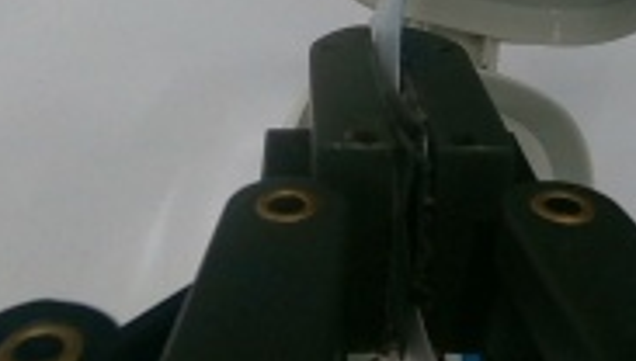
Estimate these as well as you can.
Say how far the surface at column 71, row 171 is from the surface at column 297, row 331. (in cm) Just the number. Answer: 21.3
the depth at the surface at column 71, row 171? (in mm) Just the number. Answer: 259
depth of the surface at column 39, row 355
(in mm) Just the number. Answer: 63
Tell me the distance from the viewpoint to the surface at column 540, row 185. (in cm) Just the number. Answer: 8.3
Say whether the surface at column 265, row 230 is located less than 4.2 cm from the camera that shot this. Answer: No
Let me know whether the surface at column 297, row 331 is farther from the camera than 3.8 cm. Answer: Yes
